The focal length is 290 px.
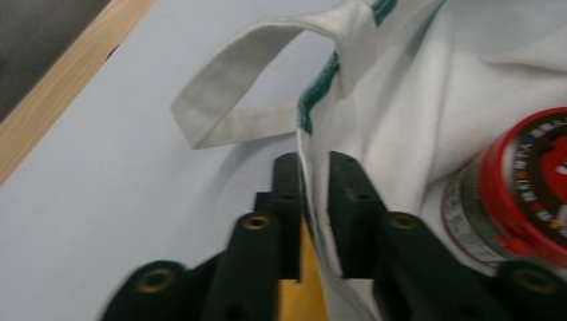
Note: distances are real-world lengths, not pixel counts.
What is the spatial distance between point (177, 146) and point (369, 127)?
0.153 m

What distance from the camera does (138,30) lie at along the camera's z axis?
299 mm

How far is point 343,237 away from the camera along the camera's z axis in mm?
83

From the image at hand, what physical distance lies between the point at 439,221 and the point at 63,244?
273mm

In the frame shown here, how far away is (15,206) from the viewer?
0.247 m

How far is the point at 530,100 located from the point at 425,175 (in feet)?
0.260

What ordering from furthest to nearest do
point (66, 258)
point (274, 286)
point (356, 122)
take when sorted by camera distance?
point (66, 258), point (356, 122), point (274, 286)

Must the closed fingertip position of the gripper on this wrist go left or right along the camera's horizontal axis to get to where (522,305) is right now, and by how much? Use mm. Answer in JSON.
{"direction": "right", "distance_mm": 33}

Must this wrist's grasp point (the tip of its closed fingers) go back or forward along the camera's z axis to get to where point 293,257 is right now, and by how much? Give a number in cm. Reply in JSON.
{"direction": "back", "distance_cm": 3.5}

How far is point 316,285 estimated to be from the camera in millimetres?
173

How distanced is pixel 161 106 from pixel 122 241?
4.58 inches

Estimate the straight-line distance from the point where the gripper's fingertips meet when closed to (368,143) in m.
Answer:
0.078

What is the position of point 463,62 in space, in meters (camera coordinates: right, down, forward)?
(0.116, -0.064, 0.187)

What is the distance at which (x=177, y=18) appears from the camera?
29.4 centimetres

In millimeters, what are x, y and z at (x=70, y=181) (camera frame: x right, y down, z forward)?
(-182, 18, 246)

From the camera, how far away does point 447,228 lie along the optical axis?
169 millimetres

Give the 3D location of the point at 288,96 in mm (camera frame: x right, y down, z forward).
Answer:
(3, -51, 234)

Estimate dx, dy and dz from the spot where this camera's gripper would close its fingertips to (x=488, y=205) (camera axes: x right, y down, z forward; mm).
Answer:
(76, 11, 7)

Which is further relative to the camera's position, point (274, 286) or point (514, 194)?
point (514, 194)

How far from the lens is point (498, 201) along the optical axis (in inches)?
4.53

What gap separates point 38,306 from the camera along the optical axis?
0.211 meters

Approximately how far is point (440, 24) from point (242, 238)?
0.198 meters

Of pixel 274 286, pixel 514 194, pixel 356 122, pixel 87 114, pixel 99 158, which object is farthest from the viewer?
pixel 87 114

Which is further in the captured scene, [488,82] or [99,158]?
[99,158]

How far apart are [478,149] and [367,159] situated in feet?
0.216

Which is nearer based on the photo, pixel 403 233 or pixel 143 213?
pixel 403 233

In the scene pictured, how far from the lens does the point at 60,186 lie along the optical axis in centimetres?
24.6
